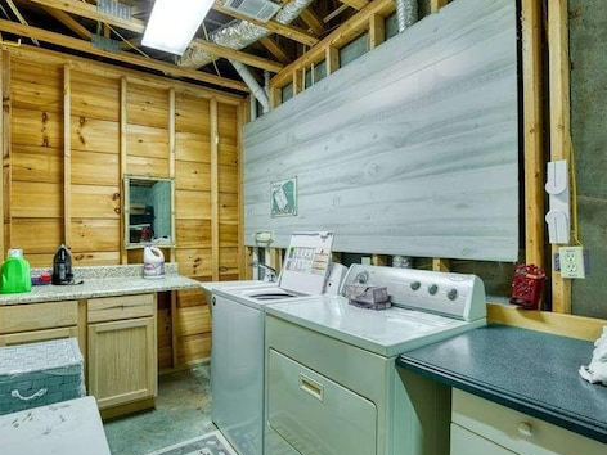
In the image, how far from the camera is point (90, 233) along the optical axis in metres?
2.72

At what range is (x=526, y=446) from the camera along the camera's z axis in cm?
89

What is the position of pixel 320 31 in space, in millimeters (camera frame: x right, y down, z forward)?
(113, -1423, 2538)

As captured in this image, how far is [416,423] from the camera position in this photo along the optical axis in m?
1.16

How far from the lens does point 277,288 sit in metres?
2.28

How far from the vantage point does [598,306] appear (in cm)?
133

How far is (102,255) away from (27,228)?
56cm

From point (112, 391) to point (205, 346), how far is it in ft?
3.58

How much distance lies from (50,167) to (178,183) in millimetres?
996

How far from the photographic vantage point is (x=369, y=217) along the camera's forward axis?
2.04 meters

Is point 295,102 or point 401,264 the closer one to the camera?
point 401,264

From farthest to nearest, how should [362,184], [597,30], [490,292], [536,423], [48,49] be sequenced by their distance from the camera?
[48,49] → [362,184] → [490,292] → [597,30] → [536,423]

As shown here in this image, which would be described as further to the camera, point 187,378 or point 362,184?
point 187,378

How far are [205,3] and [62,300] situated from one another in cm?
197

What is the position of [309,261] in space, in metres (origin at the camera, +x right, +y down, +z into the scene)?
(0.03, 0.22, 2.21)

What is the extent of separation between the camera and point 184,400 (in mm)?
2573

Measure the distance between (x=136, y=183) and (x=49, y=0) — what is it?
4.44 feet

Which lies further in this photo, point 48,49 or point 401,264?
point 48,49

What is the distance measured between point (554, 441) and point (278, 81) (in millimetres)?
2841

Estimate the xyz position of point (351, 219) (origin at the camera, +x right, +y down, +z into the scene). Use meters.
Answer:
(0.29, -0.05, 2.16)

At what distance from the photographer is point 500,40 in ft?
4.82

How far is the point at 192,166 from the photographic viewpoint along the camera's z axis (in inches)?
127

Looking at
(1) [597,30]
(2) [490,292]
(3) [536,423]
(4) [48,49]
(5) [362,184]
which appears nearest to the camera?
(3) [536,423]
